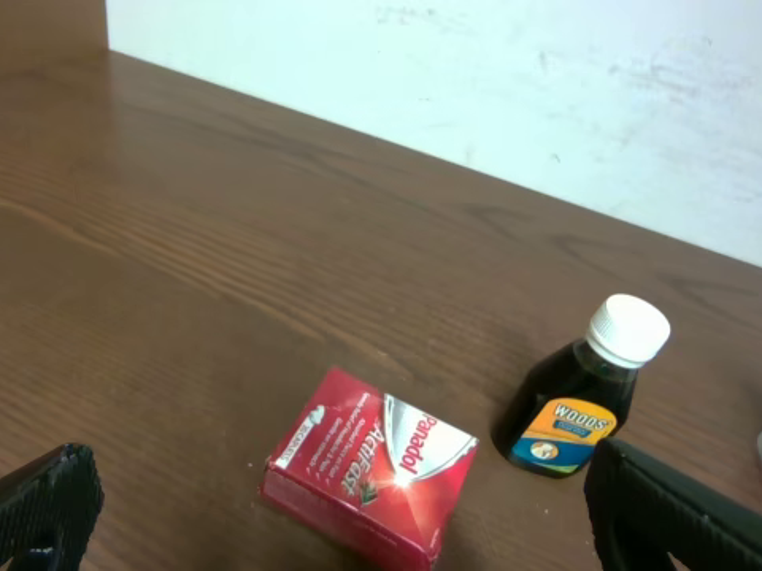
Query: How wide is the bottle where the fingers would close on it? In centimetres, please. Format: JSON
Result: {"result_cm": 4.7}
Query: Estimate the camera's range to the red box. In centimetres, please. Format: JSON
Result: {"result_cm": 24.1}
